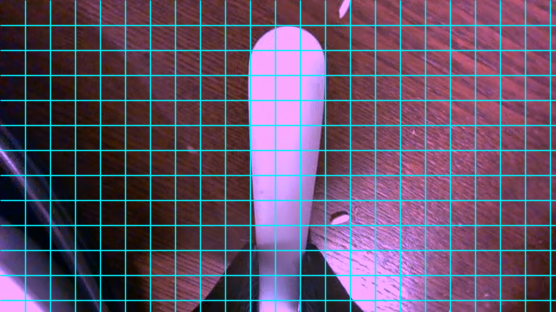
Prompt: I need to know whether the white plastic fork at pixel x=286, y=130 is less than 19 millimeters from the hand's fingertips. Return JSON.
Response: {"estimate": false}

